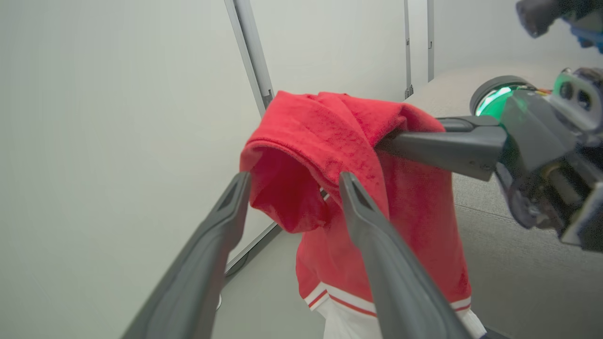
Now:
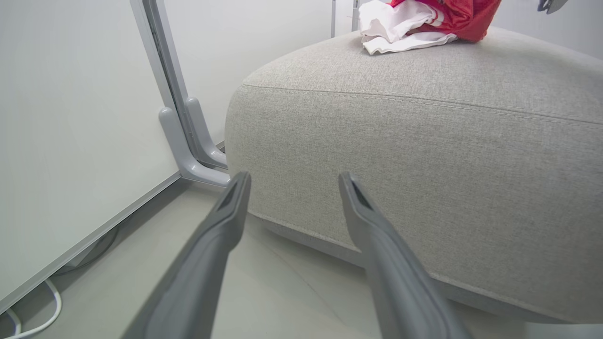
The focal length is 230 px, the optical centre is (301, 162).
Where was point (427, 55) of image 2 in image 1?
hidden
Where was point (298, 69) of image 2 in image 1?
hidden
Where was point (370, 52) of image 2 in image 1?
hidden
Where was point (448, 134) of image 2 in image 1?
[460, 226]
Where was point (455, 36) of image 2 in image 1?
hidden
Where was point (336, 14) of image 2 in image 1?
[413, 57]
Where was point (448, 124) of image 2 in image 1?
[461, 220]
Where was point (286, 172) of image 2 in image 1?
hidden
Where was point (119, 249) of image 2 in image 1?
[250, 264]
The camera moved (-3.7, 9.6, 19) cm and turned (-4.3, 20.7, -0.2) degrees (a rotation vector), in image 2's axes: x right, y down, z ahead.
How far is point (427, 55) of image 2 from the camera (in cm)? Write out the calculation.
Match in image 1: hidden, so can't triangulate
Depth ≈ 27.4 cm
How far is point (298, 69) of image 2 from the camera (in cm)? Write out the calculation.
Match in image 1: hidden, so can't triangulate
Depth ≈ 30.7 cm
